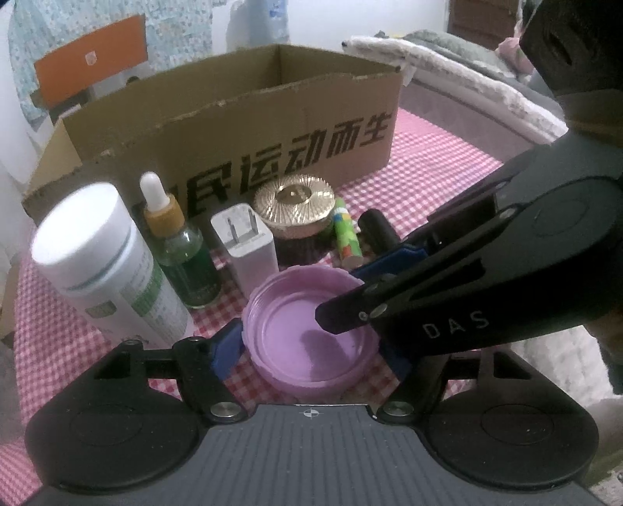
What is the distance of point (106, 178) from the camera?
12.6 centimetres

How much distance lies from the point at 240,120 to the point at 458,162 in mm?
263

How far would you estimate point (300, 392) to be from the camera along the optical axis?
123 millimetres

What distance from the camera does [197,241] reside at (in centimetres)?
15.7

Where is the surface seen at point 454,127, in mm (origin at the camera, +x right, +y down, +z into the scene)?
(329, -301, 574)

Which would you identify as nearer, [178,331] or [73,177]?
[73,177]

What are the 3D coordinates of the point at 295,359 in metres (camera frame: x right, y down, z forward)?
(-0.009, 0.051, 0.138)

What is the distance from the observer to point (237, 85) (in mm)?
326

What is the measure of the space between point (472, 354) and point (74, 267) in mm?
147

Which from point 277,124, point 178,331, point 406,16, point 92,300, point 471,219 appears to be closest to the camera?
point 92,300

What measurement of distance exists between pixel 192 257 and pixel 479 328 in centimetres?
14.3

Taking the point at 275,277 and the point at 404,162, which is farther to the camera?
the point at 404,162

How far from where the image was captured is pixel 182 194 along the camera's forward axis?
16.9cm

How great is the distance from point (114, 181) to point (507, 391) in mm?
194

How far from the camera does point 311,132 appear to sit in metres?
0.202

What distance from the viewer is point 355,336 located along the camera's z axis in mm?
143

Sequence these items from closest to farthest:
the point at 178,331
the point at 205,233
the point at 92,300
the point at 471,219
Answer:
the point at 92,300 → the point at 471,219 → the point at 178,331 → the point at 205,233

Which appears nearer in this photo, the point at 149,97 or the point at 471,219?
the point at 471,219

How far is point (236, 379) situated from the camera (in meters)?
0.152

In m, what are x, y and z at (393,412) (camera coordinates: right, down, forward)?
(0.019, 0.037, 0.061)

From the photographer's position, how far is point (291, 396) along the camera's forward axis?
141 millimetres

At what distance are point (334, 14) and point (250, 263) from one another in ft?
7.156

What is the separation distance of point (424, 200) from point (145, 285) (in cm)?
23.5
